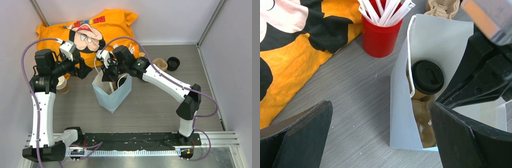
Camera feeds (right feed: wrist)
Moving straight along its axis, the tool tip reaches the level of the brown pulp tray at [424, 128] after 12.1 centimetres.
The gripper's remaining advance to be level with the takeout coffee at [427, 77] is 18.0 centimetres.
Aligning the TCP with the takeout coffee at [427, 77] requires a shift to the right.
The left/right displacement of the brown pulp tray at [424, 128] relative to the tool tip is 11.3 centimetres right.
